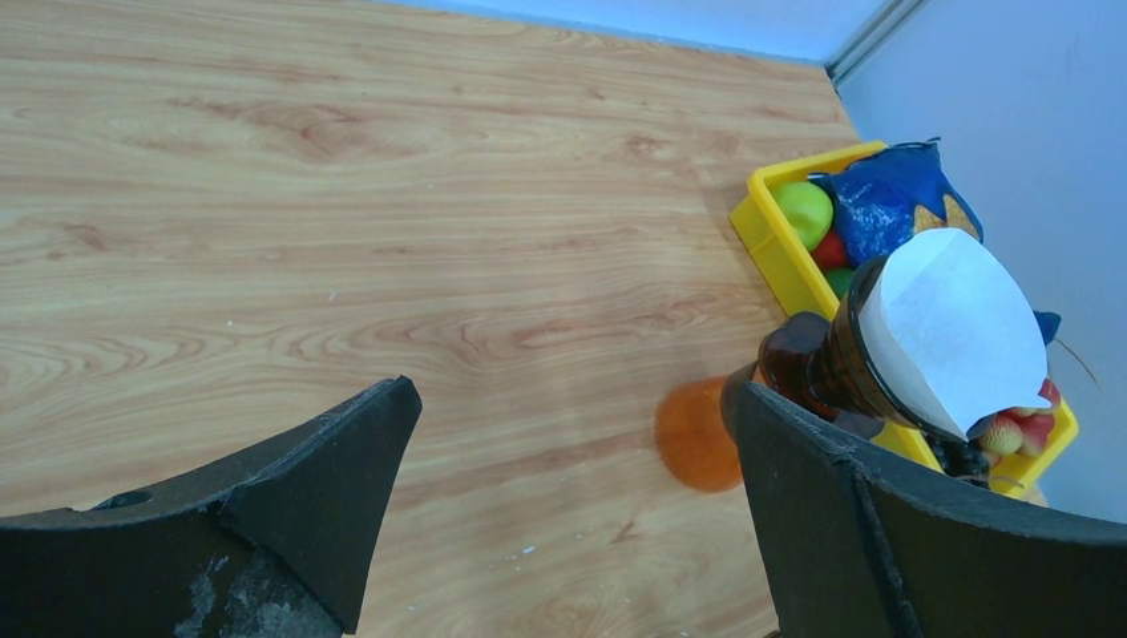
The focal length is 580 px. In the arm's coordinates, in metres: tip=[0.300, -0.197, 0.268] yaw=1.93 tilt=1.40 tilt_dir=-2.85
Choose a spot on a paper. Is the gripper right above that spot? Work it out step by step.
Paper: at (949, 324)
Spot straight below the gripper: (416, 531)
Offset right in the picture ≈ 0.207 m
Offset up in the picture ≈ 0.076 m
Picture right, in the arm's axes = (cos(yaw), sin(yaw)) = (cos(1.93), sin(1.93)) = (-0.352, 0.936)
Picture up, in the arm's axes = (-sin(yaw), cos(yaw)) = (-0.936, -0.352)
Move = offset right × picture right + offset up × picture up = 0.207 × (-0.352, 0.936) + 0.076 × (-0.936, -0.352) = (-0.144, 0.167) m
Goal = tip + move = (0.300, -0.197) + (-0.144, 0.167) = (0.156, -0.030) m
Length of the move = √((-0.144)² + 0.167²) = 0.221 m
Lined up (within 0.02 m)? 0.221 ≥ 0.02, so no
